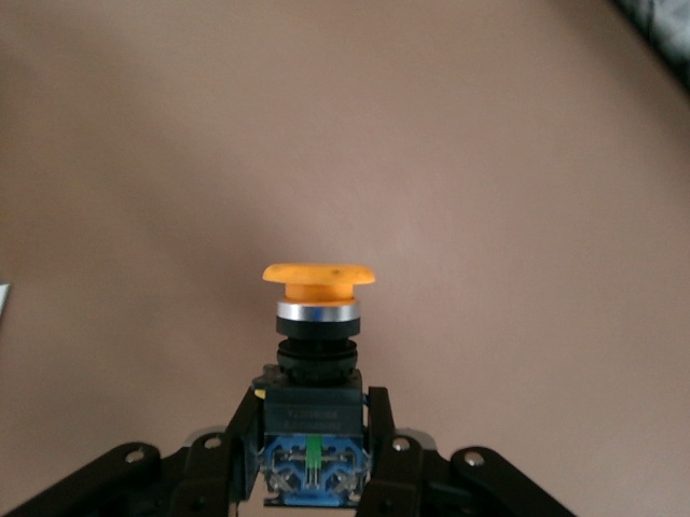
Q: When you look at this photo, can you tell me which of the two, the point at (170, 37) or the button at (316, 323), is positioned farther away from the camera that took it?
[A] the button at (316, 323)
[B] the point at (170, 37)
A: B
